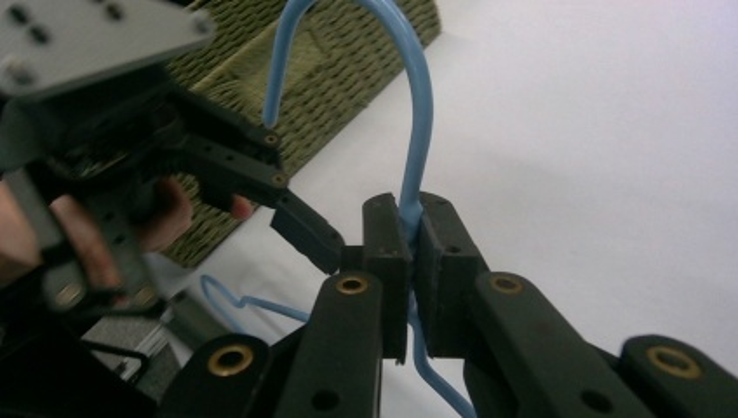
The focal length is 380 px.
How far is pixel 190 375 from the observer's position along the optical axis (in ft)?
0.174

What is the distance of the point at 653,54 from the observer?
29.4cm

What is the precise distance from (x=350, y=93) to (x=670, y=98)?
26.3 centimetres

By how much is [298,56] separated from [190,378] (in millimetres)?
337

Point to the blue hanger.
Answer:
[418,131]

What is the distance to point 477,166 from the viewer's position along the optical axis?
0.295 metres

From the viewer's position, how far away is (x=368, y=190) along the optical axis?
1.072 ft

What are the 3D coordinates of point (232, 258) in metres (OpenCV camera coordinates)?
(-0.123, 0.045, 0.341)

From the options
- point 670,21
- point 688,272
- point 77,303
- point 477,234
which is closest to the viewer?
point 77,303

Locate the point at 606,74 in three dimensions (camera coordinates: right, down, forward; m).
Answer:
(0.190, -0.108, 0.300)

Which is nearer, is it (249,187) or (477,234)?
(249,187)

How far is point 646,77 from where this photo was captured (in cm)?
28.3

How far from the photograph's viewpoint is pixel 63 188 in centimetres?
14.3

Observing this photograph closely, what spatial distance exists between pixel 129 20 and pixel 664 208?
0.282 m

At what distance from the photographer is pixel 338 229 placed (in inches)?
12.34

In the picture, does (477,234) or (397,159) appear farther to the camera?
(397,159)

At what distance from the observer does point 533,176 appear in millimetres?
271

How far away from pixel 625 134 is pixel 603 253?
9.6cm
